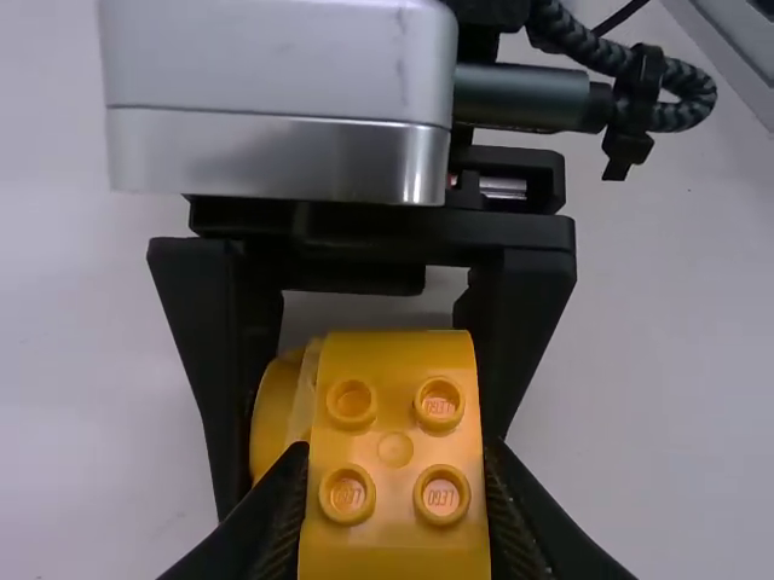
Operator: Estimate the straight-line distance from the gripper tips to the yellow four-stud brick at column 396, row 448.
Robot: approx. 0.010 m
